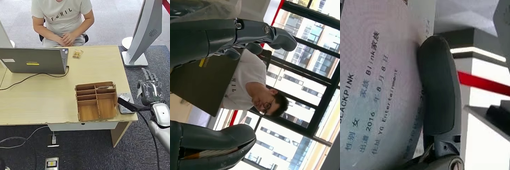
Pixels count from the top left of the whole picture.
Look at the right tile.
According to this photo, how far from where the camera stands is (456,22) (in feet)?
9.945

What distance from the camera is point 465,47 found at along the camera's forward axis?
3211 millimetres

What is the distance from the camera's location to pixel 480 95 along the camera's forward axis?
333.1 cm

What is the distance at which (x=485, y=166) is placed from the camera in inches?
132.36

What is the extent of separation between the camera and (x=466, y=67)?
10.442ft

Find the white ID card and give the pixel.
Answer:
(370, 61)

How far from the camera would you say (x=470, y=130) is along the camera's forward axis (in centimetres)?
314.4

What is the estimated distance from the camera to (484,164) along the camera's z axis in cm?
334.5
